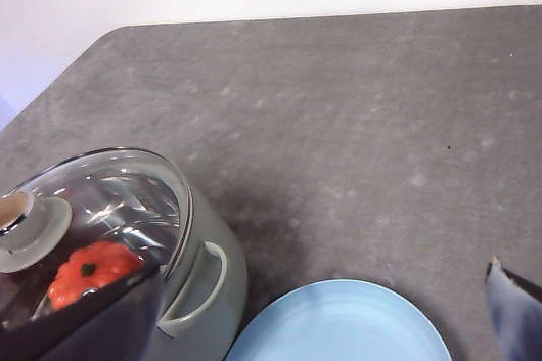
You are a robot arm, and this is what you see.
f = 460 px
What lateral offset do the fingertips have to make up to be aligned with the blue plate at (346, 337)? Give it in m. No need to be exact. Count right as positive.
0.02
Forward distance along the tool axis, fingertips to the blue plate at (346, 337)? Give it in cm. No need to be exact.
22
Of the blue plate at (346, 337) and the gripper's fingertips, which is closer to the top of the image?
the gripper's fingertips
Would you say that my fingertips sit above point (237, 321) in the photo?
yes
